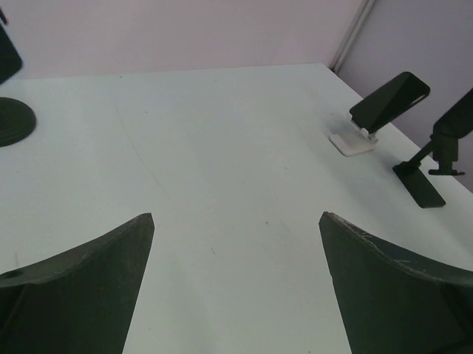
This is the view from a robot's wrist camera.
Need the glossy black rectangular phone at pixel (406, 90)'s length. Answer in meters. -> 0.15
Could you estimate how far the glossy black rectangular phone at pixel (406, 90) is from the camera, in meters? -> 0.59
